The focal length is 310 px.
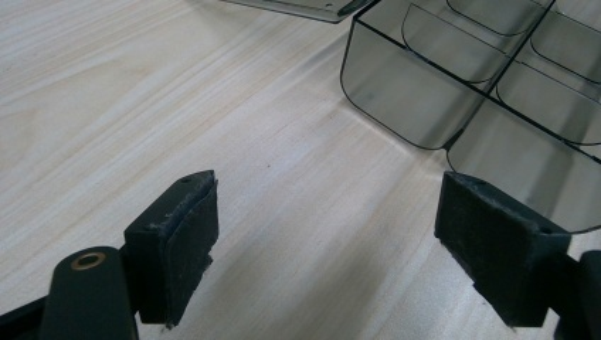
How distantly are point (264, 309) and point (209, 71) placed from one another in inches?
4.78

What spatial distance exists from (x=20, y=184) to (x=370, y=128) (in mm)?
156

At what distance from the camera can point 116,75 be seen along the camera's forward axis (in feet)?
0.52

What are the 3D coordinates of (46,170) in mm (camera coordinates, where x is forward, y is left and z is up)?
(130, 108, 0)

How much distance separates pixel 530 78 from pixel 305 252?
0.17m

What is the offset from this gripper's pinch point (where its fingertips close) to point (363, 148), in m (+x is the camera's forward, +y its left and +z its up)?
(0.035, -0.021, 0.018)

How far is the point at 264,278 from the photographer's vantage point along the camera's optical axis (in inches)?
4.59

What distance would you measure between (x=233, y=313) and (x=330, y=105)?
0.350ft

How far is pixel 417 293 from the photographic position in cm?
11.9

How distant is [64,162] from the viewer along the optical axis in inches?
5.21

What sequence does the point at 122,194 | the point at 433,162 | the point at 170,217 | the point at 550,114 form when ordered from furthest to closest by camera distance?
the point at 550,114 > the point at 433,162 > the point at 122,194 > the point at 170,217

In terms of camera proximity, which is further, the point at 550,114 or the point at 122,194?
the point at 550,114

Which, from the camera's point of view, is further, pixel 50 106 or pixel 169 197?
pixel 50 106

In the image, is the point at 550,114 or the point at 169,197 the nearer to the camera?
the point at 169,197

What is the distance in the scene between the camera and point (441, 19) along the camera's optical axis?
204 mm

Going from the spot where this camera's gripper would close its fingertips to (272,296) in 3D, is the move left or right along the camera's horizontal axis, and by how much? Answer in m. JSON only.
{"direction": "left", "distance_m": 0.020}

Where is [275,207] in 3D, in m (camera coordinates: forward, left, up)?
(0.131, 0.011, -0.016)

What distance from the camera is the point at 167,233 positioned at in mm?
64

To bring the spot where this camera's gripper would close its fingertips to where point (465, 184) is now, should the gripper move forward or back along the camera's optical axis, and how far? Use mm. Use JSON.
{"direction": "back", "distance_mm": 36}

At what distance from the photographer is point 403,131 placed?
0.15m

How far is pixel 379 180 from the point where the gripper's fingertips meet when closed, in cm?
3.8

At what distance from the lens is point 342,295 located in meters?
0.12

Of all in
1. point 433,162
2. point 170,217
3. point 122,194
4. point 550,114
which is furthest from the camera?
point 550,114

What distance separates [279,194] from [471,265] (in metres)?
0.08

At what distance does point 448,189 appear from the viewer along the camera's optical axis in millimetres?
83

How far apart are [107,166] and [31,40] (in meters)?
0.10

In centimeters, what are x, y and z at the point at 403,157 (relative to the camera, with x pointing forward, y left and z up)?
(14.8, -4.9, 0.6)
